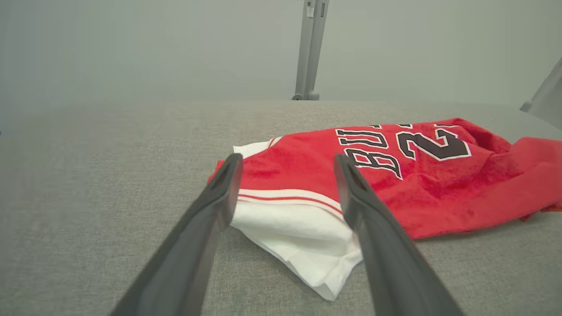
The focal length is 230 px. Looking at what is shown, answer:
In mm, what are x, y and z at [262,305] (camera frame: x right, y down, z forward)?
(-13, 109, 169)

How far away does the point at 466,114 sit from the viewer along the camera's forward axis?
1.453 ft

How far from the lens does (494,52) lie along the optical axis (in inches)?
29.26

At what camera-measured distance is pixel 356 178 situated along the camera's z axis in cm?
9.2

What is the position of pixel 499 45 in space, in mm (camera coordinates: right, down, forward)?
(750, -387, 728)

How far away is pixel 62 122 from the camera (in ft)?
1.086

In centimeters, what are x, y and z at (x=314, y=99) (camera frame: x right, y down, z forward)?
(11.5, -20.2, 77.5)

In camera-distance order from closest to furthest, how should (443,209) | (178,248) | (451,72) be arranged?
(178,248)
(443,209)
(451,72)

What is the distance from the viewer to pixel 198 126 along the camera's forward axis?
1.089 feet

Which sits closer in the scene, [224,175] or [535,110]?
[224,175]

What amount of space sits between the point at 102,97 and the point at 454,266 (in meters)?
0.877

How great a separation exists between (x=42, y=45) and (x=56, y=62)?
4.8cm

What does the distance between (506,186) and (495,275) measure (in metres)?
0.089

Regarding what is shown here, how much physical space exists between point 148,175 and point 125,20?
1.757 feet

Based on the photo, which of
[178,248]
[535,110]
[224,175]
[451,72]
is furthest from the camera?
[535,110]

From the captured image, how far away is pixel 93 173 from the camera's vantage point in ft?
0.819

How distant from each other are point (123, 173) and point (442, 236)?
0.339 metres

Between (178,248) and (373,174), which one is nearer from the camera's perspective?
(178,248)

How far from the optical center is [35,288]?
0.163m

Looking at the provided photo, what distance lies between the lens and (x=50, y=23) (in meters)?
0.524

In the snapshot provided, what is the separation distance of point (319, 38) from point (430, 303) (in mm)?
724

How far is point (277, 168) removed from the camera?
0.217 m

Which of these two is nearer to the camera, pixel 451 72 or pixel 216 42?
pixel 216 42
